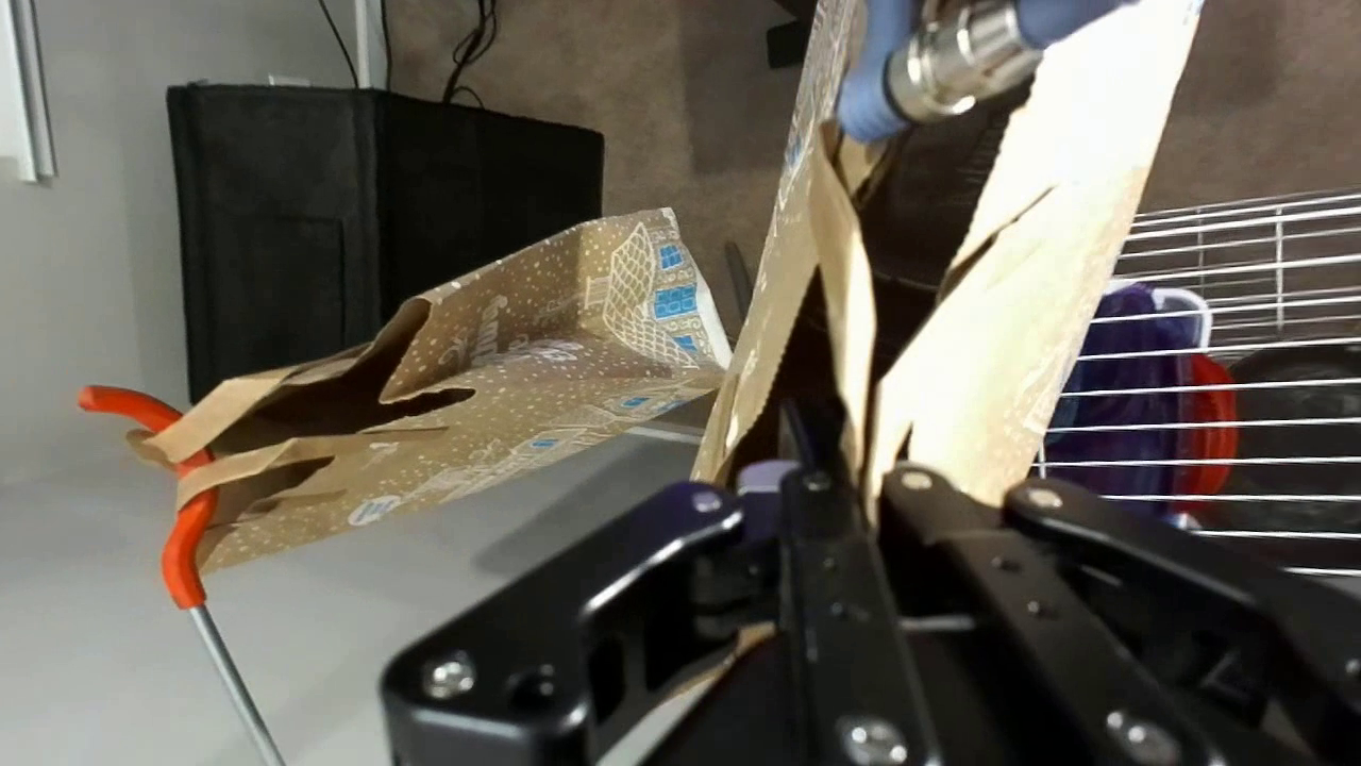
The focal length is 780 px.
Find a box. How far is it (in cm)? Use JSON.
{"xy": [275, 244], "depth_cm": 142.0}
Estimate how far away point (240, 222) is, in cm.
144.4
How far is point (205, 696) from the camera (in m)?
0.861
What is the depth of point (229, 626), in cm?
101.2
